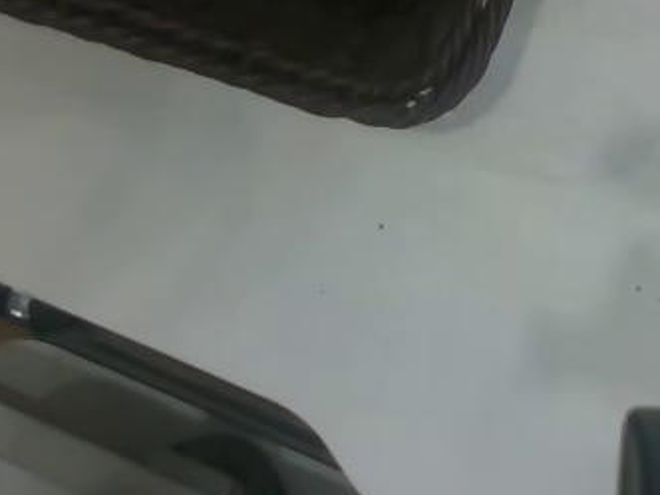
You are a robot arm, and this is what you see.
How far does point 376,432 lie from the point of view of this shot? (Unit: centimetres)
It's 50.0 centimetres away.
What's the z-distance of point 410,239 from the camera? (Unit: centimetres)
About 49.2 centimetres from the camera.
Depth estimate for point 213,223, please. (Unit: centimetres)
Point 213,223 sits about 50.8 centimetres away.
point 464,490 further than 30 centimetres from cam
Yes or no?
Yes
